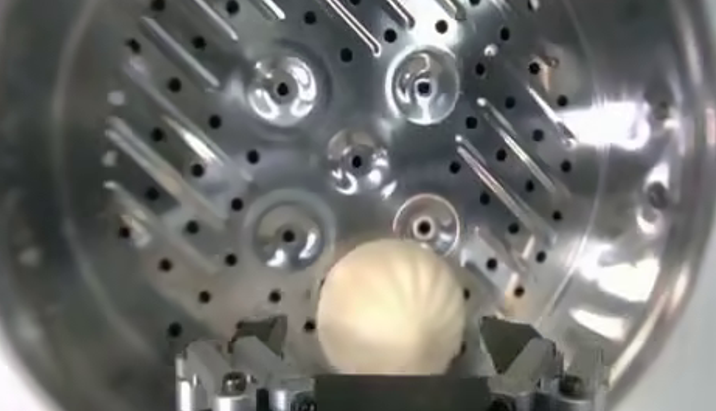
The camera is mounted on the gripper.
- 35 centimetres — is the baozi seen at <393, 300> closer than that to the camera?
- Yes.
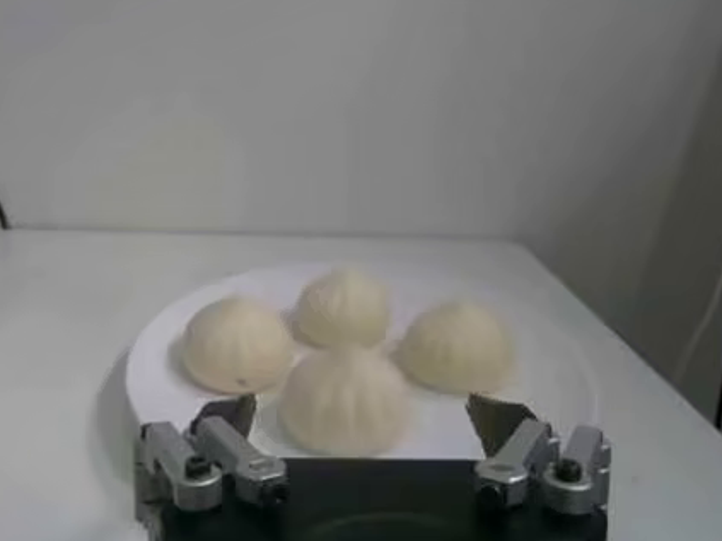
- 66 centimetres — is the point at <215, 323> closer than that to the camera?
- Yes.
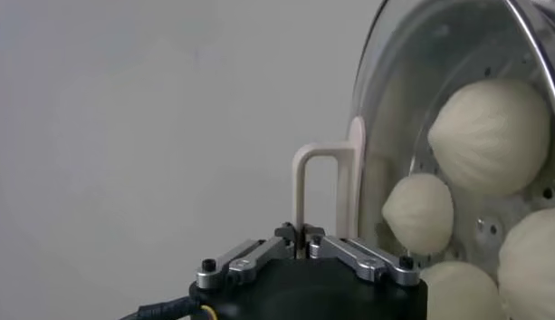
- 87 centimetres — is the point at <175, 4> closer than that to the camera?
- Yes.
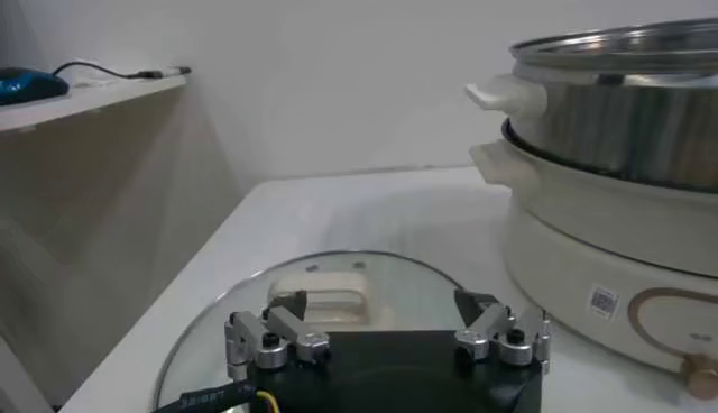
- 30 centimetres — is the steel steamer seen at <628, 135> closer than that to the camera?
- Yes.
